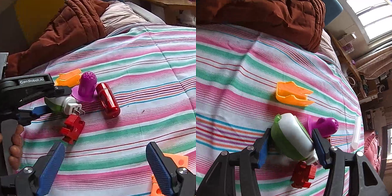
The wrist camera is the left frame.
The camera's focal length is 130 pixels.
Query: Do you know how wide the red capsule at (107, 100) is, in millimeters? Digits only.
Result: 25
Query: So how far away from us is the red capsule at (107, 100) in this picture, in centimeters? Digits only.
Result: 22.2
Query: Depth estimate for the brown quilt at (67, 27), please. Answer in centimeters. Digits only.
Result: 39.0
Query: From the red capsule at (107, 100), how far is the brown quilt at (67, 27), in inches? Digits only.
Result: 13.5
